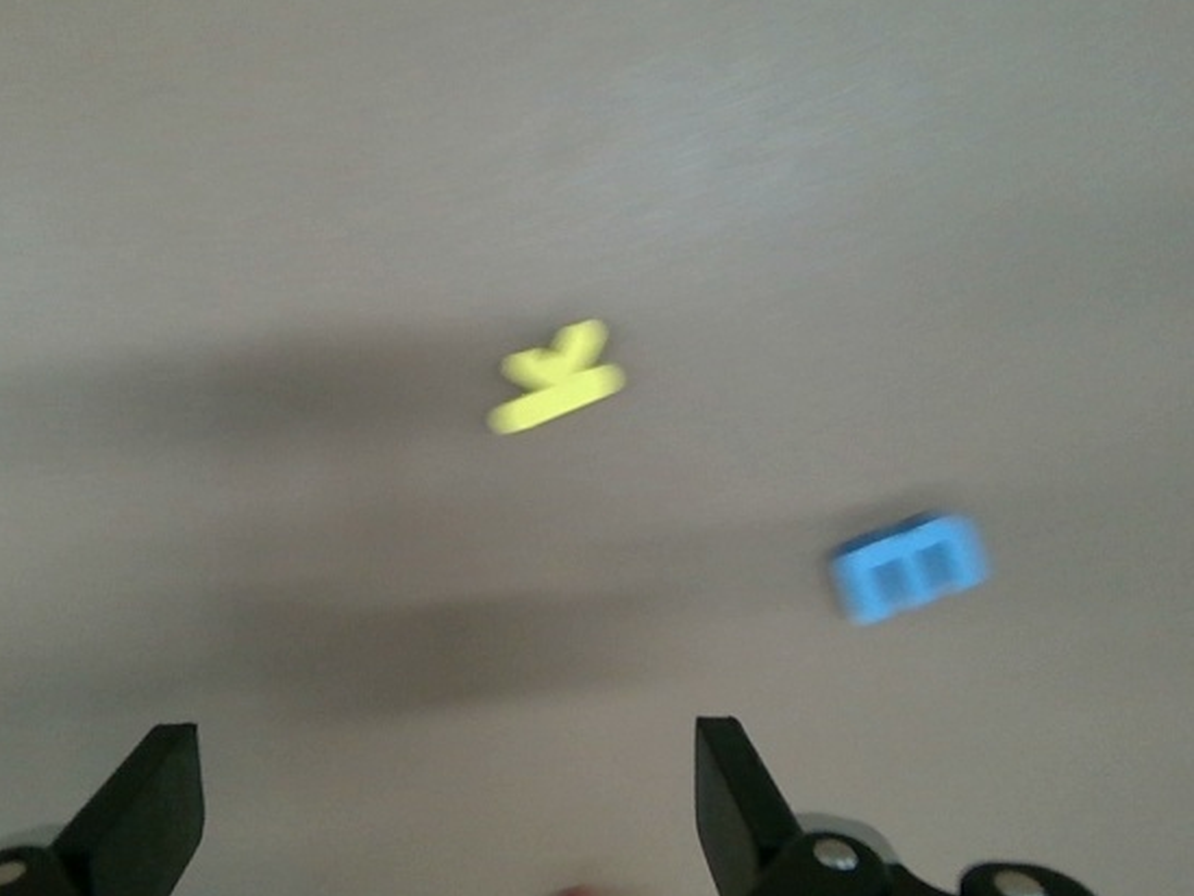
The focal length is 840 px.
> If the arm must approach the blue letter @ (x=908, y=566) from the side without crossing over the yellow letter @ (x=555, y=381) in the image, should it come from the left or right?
right
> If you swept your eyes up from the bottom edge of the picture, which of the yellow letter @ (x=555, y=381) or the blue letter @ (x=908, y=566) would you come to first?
the blue letter
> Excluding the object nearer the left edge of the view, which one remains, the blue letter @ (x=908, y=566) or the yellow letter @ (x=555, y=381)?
the blue letter
